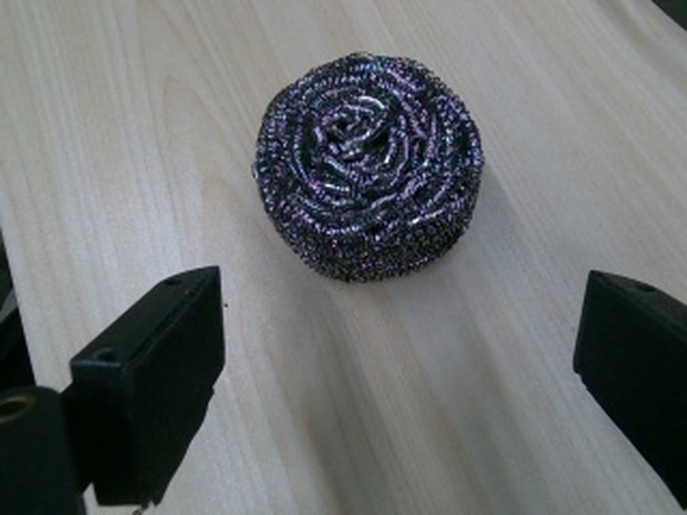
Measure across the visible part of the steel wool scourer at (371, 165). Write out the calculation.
Real size: about 5.5 cm
Endpoints: (271, 216), (468, 117)
Size in the image = sqrt((468 - 271)^2 + (216 - 117)^2) = 220 px
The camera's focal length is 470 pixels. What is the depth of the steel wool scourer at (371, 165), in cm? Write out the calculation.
Distance = focal length * real size / size in the image = 470 * 5.5 / 220 = 11.8 cm
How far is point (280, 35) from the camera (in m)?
0.169
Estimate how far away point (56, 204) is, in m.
0.154
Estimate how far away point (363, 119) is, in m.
0.115
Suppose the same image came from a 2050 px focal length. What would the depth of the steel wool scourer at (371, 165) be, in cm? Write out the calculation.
Distance = focal length * real size / size in the image = 2050 * 5.5 / 220 = 51.2 cm
